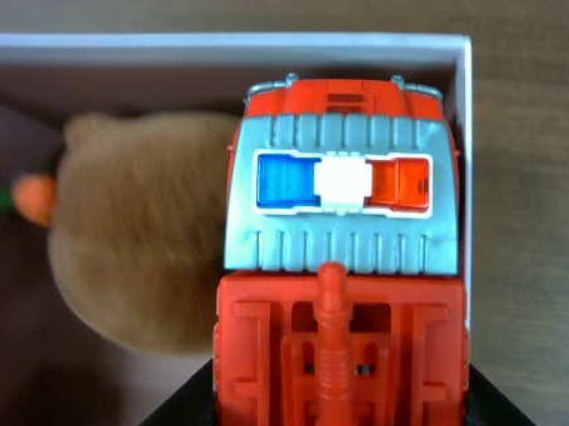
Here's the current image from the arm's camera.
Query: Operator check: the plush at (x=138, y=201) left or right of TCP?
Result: left
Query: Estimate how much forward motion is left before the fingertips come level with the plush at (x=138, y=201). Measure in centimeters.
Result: 5.1
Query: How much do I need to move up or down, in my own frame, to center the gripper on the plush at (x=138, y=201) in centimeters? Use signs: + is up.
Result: 2.2
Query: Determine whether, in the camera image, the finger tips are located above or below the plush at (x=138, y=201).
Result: below
